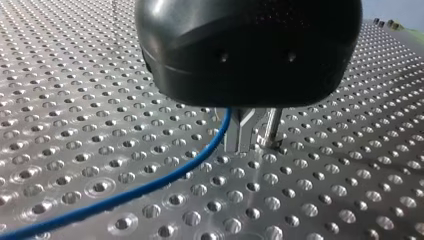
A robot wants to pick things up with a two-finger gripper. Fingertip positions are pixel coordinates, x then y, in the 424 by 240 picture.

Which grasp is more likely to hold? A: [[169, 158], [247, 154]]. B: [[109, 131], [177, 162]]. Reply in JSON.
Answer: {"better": "A", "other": "misses"}

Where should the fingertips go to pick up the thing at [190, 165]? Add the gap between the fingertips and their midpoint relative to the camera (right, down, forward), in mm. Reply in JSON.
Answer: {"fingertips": [[191, 140], [212, 184]], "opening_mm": 40, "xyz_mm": [-8, 18, 172]}

